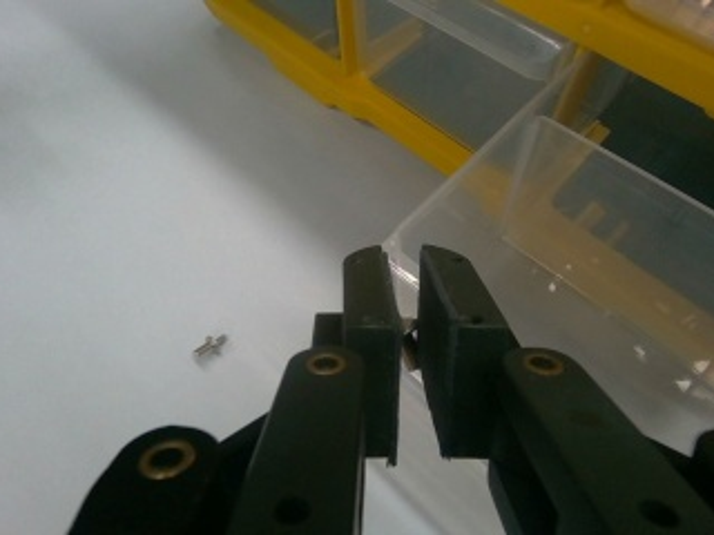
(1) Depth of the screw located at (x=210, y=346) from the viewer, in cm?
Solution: Around 22.5 centimeters.
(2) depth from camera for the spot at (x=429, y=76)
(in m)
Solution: The depth is 0.230 meters.
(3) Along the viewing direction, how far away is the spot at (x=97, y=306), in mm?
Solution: Roughly 242 millimeters from the viewpoint.
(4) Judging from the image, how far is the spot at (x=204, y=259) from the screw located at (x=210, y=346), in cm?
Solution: Around 5.0 centimeters.
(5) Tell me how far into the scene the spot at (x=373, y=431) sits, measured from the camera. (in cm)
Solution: Roughly 8.1 centimeters from the viewpoint.
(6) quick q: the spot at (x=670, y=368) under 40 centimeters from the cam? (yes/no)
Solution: Yes
